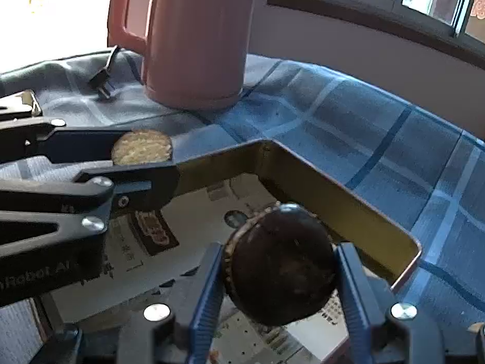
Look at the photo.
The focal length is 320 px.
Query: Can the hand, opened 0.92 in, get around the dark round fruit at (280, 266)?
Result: No
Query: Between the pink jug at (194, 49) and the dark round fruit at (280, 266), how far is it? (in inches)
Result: 12.4 in
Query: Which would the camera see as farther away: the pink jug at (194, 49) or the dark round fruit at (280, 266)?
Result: The pink jug
